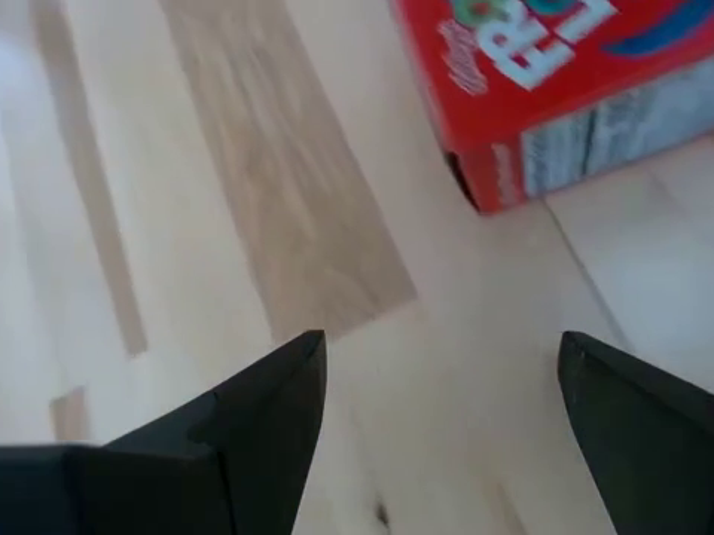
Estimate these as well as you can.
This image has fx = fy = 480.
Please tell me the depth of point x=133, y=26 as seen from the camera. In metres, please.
0.204 meters

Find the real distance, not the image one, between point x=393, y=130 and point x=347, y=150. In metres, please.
0.016 meters

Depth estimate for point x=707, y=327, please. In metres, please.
0.108 meters

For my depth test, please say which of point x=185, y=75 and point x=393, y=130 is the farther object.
point x=185, y=75

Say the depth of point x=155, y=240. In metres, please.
0.175 meters

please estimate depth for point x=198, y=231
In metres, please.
0.169 meters

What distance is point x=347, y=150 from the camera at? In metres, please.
0.155 meters

